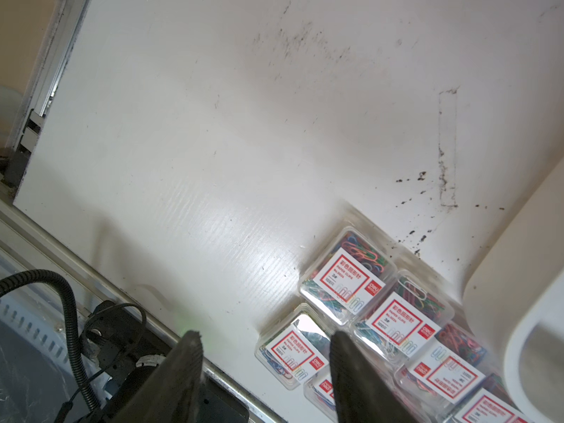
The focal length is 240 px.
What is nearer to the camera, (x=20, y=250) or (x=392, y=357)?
(x=392, y=357)

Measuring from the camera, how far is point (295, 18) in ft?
0.604

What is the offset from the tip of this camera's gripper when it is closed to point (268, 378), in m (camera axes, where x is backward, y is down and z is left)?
(-0.154, 0.115, 0.009)

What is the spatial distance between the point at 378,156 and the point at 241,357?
0.227 meters

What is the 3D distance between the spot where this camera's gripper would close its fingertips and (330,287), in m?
0.113

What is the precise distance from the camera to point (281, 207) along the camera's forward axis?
21.3 cm

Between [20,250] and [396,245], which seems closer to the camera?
[396,245]

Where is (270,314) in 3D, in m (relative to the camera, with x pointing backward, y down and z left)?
(-0.234, 0.096, 0.012)

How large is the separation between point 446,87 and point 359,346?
20.9 cm

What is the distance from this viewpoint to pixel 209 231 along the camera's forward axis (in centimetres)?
22.3

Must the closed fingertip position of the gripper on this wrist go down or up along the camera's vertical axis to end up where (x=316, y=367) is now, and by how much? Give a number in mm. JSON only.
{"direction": "down", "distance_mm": 80}

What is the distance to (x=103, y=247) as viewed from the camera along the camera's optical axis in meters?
0.236

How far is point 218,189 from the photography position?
21.4cm

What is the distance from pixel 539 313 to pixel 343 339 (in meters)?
0.124

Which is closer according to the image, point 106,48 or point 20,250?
point 106,48

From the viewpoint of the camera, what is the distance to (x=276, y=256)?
0.222m

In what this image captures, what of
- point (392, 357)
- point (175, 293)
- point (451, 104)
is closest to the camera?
point (451, 104)

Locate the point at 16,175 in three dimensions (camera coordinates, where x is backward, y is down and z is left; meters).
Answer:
(-0.244, -0.038, 0.297)

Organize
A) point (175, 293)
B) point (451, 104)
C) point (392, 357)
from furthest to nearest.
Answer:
point (175, 293)
point (392, 357)
point (451, 104)

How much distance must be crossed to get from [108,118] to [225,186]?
125 millimetres

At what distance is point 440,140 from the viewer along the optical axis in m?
0.193

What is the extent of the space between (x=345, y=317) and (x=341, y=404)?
124 mm

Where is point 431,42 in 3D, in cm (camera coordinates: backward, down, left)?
(-18.1, -11.6, -10.9)

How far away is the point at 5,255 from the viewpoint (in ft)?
0.795

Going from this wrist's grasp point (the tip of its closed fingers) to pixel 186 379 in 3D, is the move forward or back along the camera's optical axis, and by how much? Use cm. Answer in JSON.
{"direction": "back", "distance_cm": 1.9}

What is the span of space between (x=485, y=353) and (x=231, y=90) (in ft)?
0.955

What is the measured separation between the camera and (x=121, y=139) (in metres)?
0.213
